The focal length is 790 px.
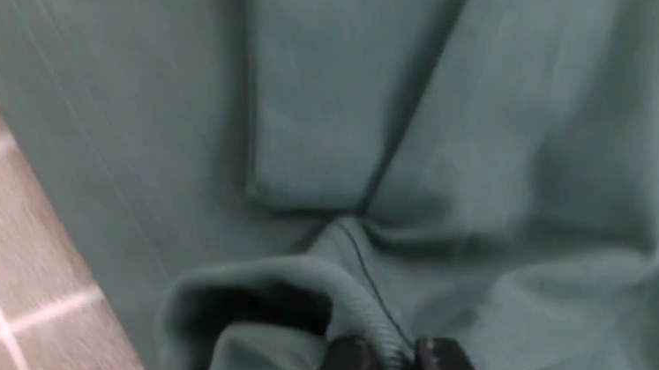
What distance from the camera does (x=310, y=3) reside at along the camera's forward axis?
0.600 ft

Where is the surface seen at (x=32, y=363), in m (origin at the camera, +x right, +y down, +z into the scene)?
(-0.071, 0.043, 0.196)

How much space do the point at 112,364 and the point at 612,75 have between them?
0.14 meters

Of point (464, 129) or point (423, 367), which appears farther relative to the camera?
point (464, 129)

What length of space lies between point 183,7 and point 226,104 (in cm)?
2.4

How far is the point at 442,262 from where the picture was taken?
194 mm

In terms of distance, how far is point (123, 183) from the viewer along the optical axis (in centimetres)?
19.0

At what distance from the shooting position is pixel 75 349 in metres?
0.20

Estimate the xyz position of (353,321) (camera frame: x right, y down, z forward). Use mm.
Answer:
(3, 19, 110)

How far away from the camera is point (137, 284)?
0.19 m

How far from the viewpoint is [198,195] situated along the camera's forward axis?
0.19m

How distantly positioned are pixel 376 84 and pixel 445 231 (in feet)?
0.13

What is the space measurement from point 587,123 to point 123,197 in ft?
0.36

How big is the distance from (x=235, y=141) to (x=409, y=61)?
0.04 meters

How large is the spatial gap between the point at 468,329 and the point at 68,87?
10.9cm

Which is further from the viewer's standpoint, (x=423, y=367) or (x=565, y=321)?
(x=565, y=321)

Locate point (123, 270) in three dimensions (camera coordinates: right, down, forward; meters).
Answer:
(-0.048, 0.020, 0.192)

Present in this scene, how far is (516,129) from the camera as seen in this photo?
0.19m

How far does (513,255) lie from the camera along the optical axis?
0.630 ft

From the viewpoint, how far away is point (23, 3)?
0.18 m

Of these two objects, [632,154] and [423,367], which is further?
[632,154]
